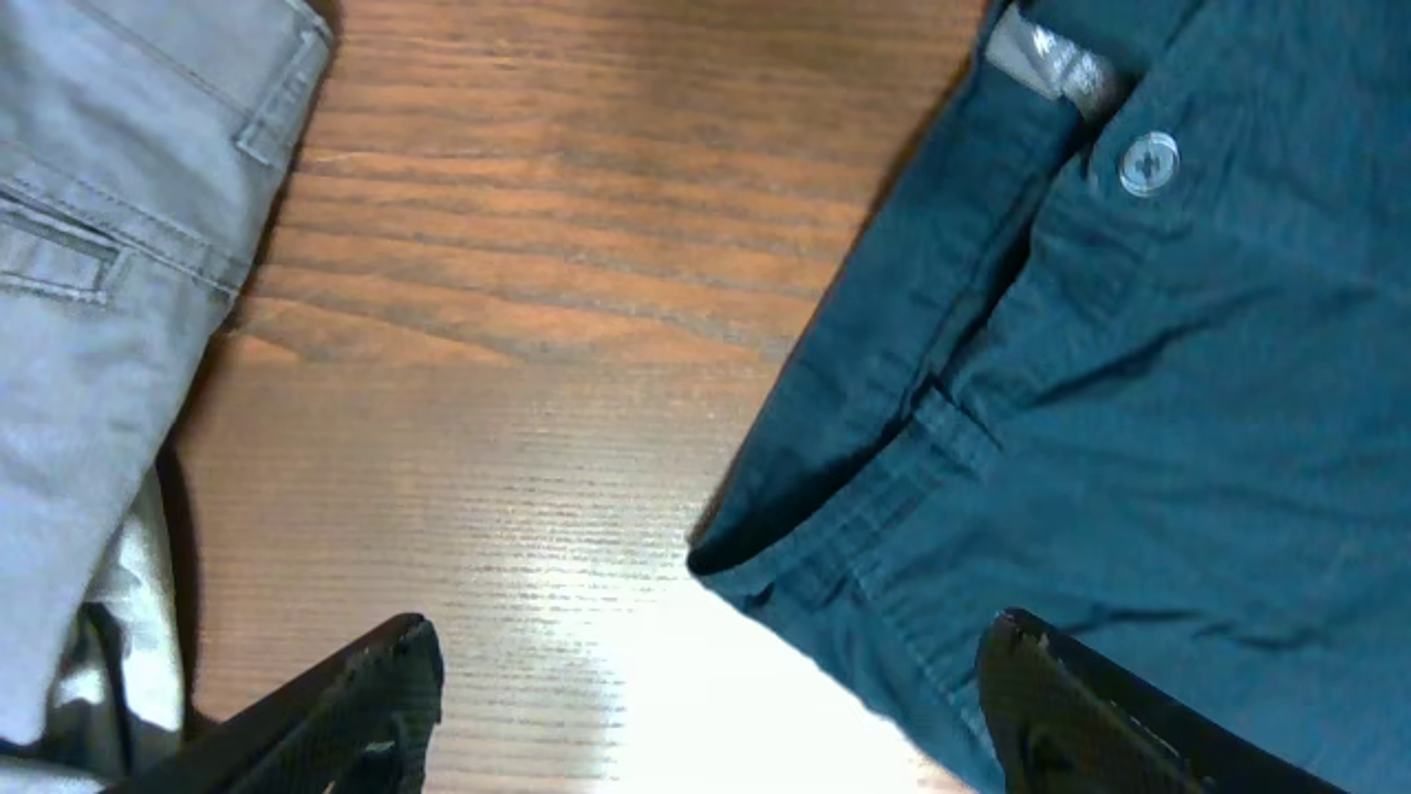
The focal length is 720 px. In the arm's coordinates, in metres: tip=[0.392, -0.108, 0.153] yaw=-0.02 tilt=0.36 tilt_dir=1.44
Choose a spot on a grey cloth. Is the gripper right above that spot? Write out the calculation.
Grey cloth: at (155, 87)
Where the gripper would land: (688, 448)
Offset right in the image ≈ -0.158 m
Offset up in the image ≈ 0.111 m
Image right, in the arm's axes = (cos(yaw), sin(yaw)) = (cos(-0.02), sin(-0.02)) = (1.000, -0.020)
Image up, in the arm's axes = (-sin(yaw), cos(yaw)) = (0.020, 1.000)
Move = offset right * image right + offset up * image up = -0.158 * (1.000, -0.020) + 0.111 * (0.020, 1.000) = (-0.156, 0.114) m
New position = tip + move = (0.392, -0.108) + (-0.156, 0.114) = (0.236, 0.006) m
Distance to move = sqrt((-0.156)^2 + 0.114^2) = 0.193 m
Lined up (within 0.02 m)? 0.193 >= 0.02, so no
